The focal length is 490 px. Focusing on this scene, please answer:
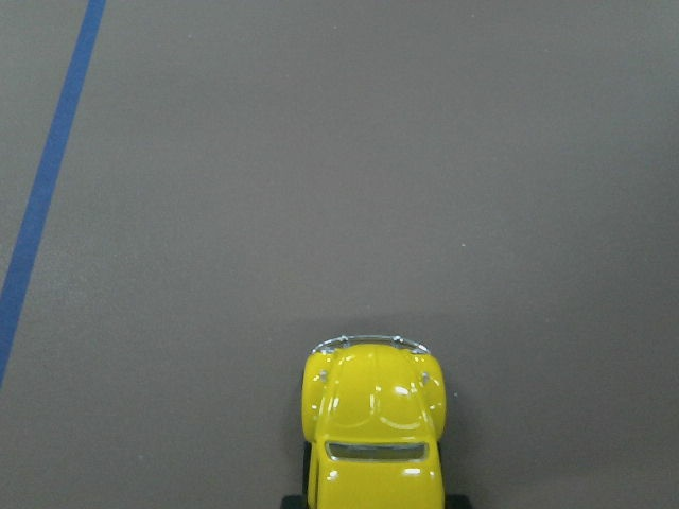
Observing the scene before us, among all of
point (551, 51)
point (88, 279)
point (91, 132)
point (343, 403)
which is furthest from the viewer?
point (551, 51)

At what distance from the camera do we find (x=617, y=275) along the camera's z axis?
0.682 ft

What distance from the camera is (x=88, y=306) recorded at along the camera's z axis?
0.197 meters

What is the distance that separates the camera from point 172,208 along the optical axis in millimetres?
219

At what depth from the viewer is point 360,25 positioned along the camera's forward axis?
27.7 centimetres

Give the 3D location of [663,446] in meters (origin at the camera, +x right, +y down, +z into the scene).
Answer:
(0.117, 0.069, 0.176)

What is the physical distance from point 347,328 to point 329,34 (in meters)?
0.171

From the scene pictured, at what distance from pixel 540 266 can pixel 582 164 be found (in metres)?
0.063

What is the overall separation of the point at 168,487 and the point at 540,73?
0.260 meters

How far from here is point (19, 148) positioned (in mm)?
233

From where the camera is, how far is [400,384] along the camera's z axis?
0.466 ft

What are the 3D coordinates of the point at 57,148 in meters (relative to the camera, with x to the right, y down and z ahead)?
(-0.134, -0.051, 0.233)

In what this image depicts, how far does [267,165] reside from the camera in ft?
0.758

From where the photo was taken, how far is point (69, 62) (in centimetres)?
26.0

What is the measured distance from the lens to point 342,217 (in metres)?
0.218

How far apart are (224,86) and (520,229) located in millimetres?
163

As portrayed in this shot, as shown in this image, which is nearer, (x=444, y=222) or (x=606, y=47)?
(x=444, y=222)

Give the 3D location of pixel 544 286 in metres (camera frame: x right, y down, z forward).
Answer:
(0.085, 0.013, 0.205)

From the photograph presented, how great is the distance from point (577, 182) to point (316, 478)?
17.9 centimetres

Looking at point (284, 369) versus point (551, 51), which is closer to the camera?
point (284, 369)

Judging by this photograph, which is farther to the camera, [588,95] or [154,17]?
[154,17]

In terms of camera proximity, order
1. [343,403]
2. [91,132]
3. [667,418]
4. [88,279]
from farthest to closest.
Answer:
[91,132]
[88,279]
[667,418]
[343,403]

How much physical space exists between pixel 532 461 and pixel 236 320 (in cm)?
12.1
